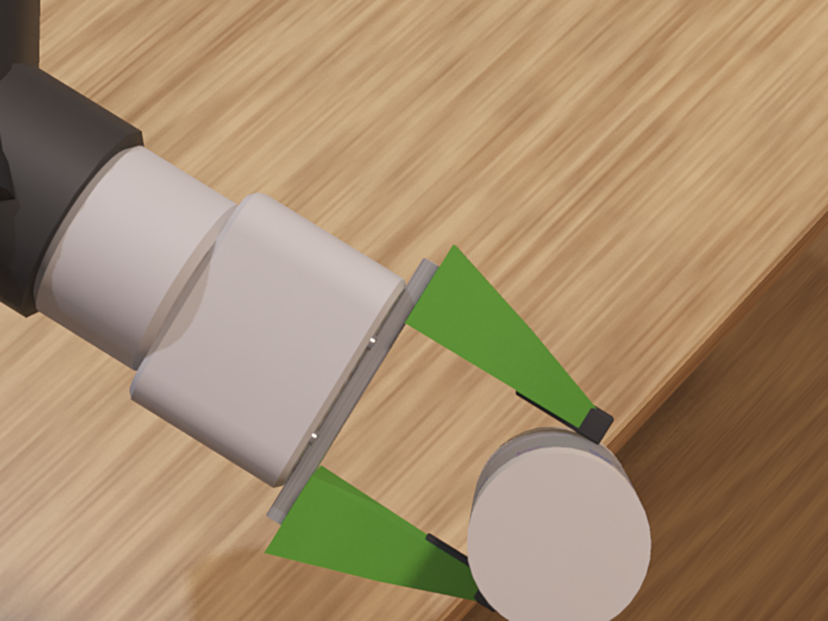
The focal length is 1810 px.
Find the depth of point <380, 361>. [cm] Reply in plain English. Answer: Looking through the camera, point <380, 361> is about 55.9 centimetres away.
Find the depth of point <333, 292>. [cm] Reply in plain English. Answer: Looking through the camera, point <333, 292> is about 54.2 centimetres away.
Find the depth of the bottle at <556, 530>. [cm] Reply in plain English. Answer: Looking through the camera, the bottle at <556, 530> is about 50.4 centimetres away.
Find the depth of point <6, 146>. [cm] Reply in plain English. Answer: Looking through the camera, point <6, 146> is about 53.5 centimetres away.
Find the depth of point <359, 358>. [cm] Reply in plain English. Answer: Looking through the camera, point <359, 358> is about 54.5 centimetres away.
